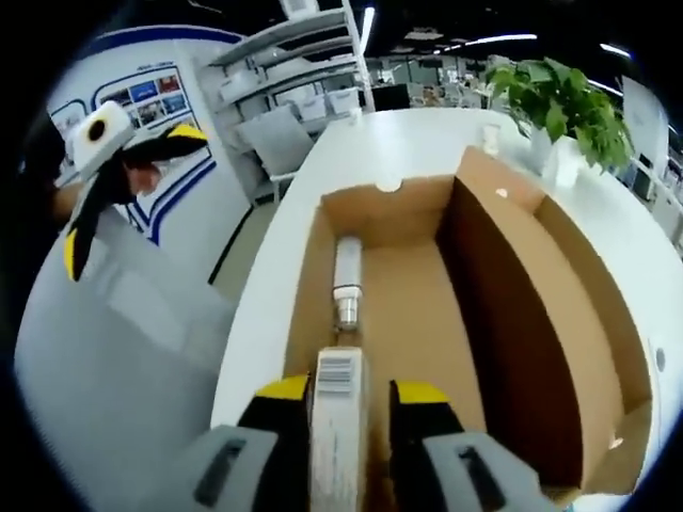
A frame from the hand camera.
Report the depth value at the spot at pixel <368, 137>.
69.9 cm

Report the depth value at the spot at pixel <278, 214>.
41.9 cm

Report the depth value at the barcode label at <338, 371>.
12.8 cm

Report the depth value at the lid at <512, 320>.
13.0 cm

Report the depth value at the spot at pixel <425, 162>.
45.8 cm

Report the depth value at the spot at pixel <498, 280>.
15.0 cm

